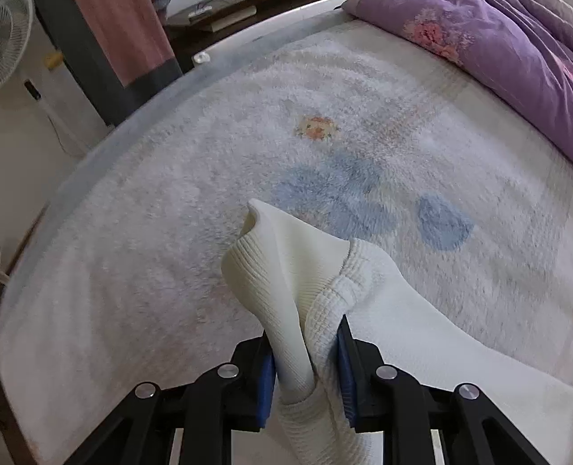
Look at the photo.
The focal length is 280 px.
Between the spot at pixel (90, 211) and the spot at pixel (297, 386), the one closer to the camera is the spot at pixel (297, 386).
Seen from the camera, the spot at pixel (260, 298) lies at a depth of 10.3 centimetres.
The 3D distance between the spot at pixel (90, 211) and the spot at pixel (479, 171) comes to 48.0 centimetres.
